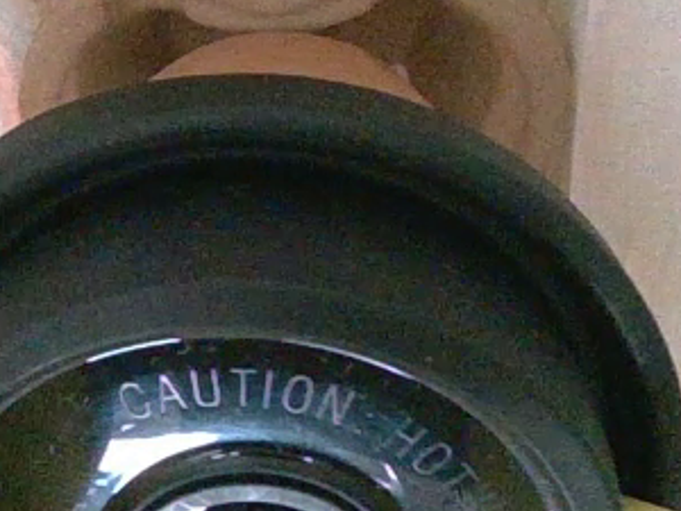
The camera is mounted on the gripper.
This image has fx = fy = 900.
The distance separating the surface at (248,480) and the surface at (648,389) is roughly 4.2 cm.
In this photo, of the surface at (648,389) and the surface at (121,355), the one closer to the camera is the surface at (121,355).
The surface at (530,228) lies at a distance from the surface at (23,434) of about 4.8 cm.
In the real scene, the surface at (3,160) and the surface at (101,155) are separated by 1.0 cm, point to point.
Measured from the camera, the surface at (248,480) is 7.2 cm away.
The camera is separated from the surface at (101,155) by 7.8 cm.
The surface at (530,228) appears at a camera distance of 8.3 cm.
